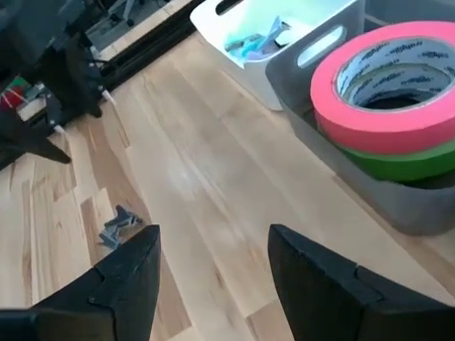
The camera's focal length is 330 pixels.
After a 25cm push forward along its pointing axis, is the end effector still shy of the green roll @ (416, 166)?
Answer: Nope
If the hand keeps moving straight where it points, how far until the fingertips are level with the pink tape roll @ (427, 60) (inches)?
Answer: Approximately 7.1in
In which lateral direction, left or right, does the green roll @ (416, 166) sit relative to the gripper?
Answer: Right
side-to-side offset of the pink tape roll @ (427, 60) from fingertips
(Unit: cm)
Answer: Right 18.1cm
